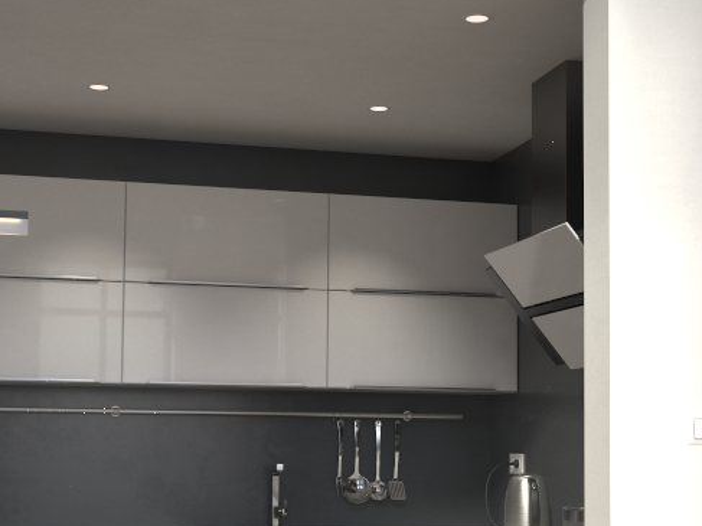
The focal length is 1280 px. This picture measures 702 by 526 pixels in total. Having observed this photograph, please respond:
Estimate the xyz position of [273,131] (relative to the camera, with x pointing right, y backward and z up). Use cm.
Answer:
(-32, -530, 54)

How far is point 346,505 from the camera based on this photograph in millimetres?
5432

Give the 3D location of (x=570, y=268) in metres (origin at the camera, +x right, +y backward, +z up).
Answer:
(0.71, -4.17, -0.02)

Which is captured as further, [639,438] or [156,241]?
[156,241]

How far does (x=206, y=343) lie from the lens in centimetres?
506

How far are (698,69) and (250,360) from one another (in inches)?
91.5

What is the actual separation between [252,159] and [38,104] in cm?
101

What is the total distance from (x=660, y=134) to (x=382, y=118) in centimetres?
188

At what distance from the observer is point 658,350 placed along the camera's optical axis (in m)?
3.25

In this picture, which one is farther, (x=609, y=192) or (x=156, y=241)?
(x=156, y=241)

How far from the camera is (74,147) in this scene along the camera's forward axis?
17.5 feet

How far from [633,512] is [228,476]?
2485 mm

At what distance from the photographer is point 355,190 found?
563cm

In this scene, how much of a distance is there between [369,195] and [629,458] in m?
2.65

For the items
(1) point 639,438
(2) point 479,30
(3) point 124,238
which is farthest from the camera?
(3) point 124,238

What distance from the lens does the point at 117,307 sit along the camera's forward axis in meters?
4.98

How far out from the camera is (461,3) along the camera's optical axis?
149 inches

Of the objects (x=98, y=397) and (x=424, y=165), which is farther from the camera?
(x=424, y=165)

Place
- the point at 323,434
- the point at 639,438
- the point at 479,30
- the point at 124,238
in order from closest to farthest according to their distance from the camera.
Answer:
the point at 639,438, the point at 479,30, the point at 124,238, the point at 323,434

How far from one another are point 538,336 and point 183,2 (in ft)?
6.05

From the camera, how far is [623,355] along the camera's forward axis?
3.23 metres

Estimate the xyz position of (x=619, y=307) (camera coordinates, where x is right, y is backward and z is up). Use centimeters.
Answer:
(68, -324, -11)

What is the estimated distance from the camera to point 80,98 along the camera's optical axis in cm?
482
